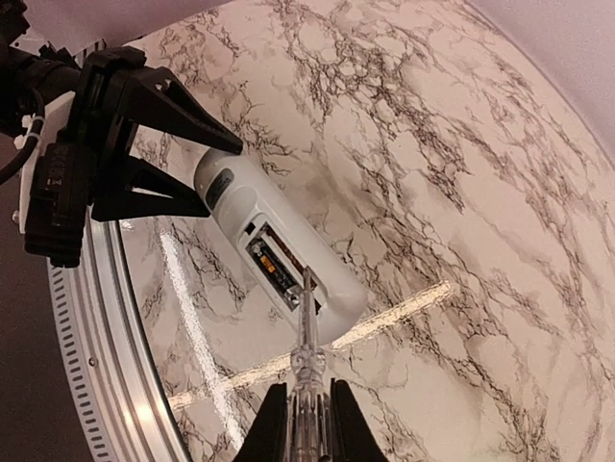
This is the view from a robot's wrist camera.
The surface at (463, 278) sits 32.6 centimetres from the camera.
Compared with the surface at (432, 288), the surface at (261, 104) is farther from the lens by 9.9 centimetres.
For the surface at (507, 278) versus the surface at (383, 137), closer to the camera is the surface at (507, 278).
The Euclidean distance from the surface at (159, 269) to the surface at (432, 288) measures 29.9 centimetres.
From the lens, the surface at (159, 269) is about 35.1 centimetres away.
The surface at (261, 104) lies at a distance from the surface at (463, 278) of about 33.2 centimetres.
